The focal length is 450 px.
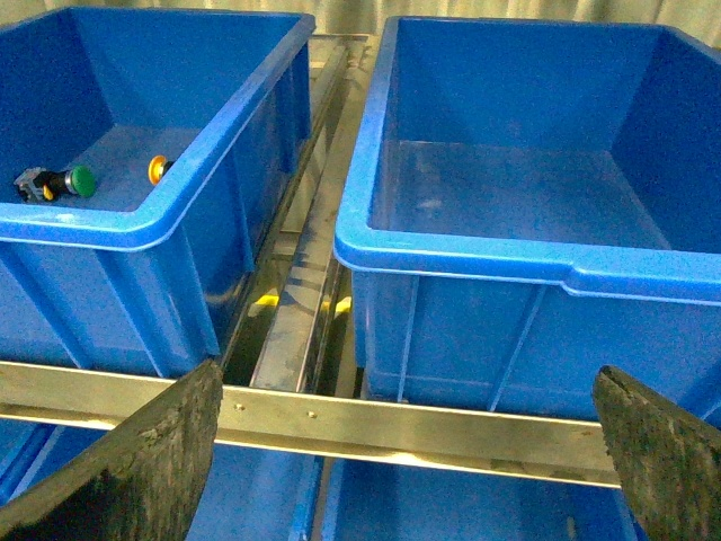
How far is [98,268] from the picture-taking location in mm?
267

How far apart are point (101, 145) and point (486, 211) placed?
1.804 feet

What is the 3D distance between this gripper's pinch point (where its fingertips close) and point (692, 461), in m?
0.055

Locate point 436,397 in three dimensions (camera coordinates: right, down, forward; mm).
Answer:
(55, 87, 325)

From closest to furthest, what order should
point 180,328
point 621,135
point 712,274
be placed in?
point 712,274 → point 180,328 → point 621,135

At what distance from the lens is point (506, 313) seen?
0.248 m

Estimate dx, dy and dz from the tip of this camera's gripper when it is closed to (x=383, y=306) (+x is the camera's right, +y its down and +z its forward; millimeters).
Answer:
(5, -5, 159)

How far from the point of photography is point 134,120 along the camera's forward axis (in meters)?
0.683

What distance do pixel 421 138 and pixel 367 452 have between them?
1.608 feet

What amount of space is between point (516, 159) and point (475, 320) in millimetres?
463

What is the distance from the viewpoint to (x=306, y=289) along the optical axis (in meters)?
0.398

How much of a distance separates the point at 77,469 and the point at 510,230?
517mm

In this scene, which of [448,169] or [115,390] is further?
[448,169]

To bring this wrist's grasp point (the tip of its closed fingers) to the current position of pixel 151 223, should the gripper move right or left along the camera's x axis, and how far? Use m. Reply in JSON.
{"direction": "left", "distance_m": 0.119}

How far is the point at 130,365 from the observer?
1.120ft

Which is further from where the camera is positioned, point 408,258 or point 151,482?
point 408,258

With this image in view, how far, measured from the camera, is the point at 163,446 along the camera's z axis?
0.074 m

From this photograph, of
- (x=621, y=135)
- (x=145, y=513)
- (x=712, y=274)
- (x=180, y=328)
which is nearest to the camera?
(x=145, y=513)

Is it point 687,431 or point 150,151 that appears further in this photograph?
point 150,151

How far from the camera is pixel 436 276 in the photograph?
23.4cm

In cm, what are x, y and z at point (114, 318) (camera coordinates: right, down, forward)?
(-16.6, 2.8, 30.2)

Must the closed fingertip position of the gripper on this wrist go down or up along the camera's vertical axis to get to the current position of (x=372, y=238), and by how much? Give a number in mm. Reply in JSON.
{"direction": "up", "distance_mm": 41}

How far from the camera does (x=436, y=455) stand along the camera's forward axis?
0.340 meters

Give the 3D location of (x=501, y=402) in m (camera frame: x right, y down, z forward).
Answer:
(0.100, 0.089, 0.318)

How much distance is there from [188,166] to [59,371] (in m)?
0.187

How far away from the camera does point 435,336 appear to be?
0.897ft

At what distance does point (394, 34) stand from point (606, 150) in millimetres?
356
